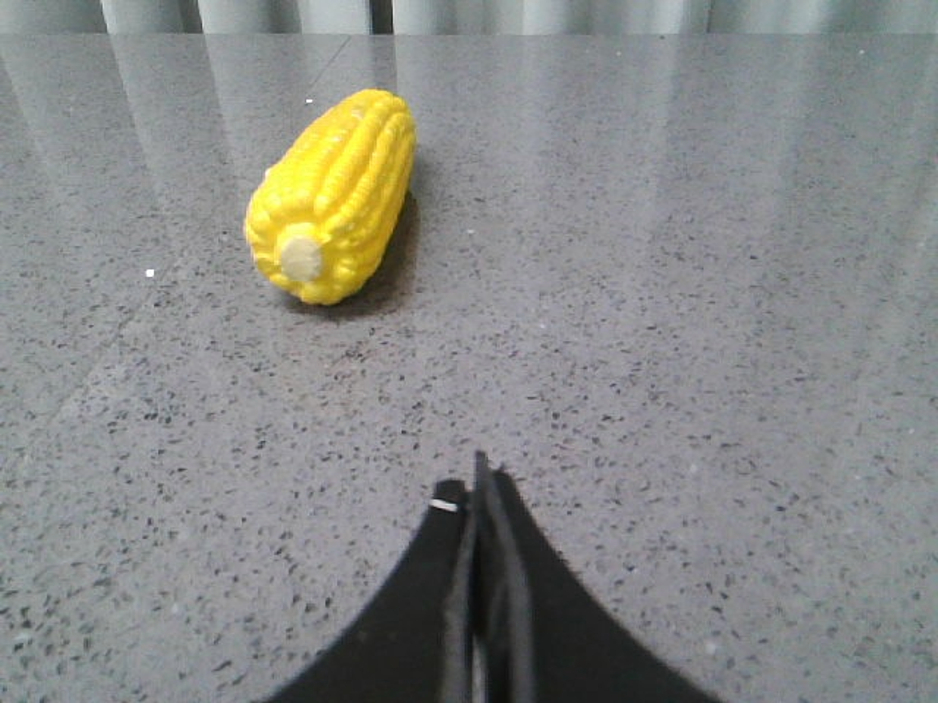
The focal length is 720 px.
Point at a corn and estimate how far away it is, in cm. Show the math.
Location: (324, 211)
Endpoints: (283, 158), (394, 224)
Span in pixels = √((394 - 283)² + (224 - 158)²) = 129 px
Physical span ≈ 4.6 cm
Distance = focal length × physical span / span in pixels = 720 × 4.6 / 129 = 25.7 cm
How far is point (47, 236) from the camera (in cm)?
31.9
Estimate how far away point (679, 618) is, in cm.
16.1
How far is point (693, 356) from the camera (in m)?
0.241
